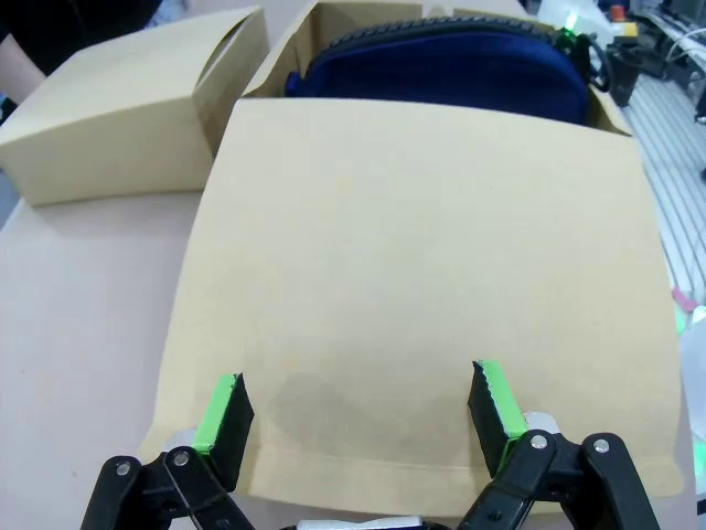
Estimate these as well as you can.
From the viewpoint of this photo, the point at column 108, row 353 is 220 millimeters away.
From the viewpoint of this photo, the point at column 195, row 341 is 157 millimeters away.
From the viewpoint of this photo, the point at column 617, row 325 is 148 millimeters away.
